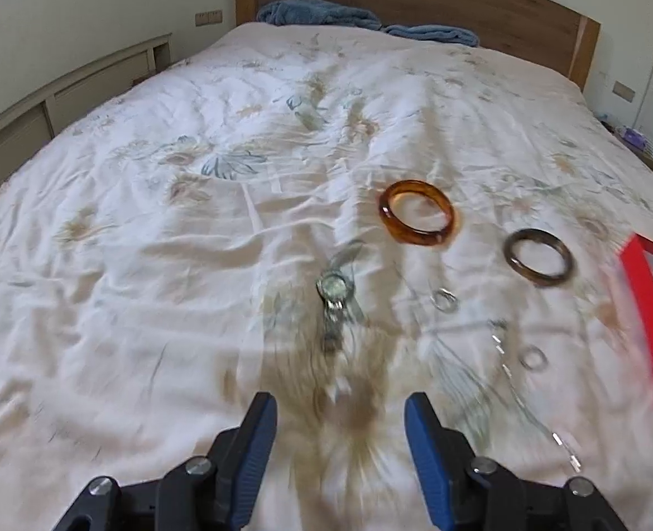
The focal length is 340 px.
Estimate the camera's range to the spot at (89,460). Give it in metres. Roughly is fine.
0.14 metres
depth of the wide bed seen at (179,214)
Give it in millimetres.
286 millimetres
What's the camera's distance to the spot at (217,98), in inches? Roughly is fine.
24 inches
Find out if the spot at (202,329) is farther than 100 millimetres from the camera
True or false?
true
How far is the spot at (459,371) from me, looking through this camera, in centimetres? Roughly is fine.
21 centimetres
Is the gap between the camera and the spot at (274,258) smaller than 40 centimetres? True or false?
true
